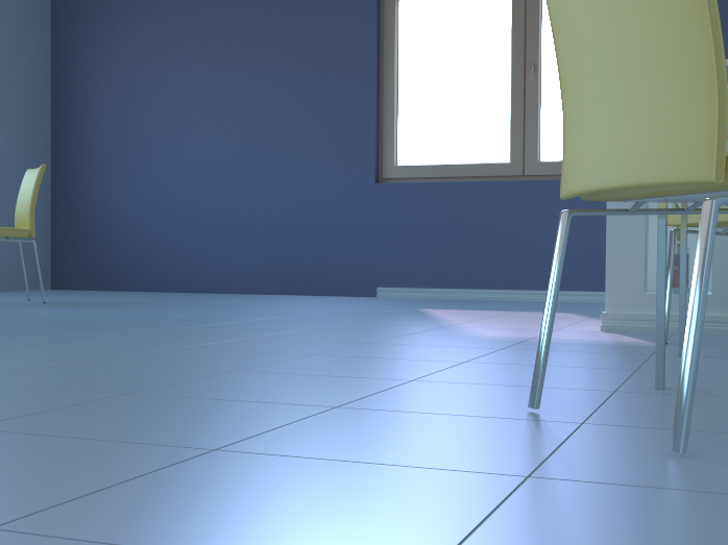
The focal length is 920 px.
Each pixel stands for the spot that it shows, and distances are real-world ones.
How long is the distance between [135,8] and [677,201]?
5694 millimetres

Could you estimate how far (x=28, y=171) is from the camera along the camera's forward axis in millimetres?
5007

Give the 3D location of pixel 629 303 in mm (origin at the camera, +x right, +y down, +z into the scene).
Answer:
(892, 105, 3057)

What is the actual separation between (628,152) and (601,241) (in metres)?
4.14

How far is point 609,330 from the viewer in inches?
121

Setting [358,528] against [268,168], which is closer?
[358,528]

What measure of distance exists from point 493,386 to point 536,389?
301 mm

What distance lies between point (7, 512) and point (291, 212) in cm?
519

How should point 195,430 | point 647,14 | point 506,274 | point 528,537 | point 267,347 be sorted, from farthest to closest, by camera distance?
point 506,274
point 267,347
point 195,430
point 647,14
point 528,537

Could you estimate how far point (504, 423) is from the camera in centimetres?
131

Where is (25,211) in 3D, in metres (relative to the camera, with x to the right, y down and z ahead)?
(-1.72, -0.31, 4.86)

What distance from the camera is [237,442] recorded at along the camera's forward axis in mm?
1188

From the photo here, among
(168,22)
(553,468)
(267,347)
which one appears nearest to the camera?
(553,468)

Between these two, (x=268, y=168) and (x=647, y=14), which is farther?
(x=268, y=168)

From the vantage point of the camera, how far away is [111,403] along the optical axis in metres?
1.50

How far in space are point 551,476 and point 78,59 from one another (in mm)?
6305

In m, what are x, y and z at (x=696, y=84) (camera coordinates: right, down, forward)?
(0.41, -0.23, 1.12)

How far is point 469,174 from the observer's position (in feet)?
18.3

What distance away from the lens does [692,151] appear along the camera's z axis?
112 cm

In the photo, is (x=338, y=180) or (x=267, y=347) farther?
(x=338, y=180)

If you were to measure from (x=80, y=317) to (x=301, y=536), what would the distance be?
3.08 metres

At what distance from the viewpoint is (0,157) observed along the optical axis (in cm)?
632

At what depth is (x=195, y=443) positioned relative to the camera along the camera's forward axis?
1.18 m
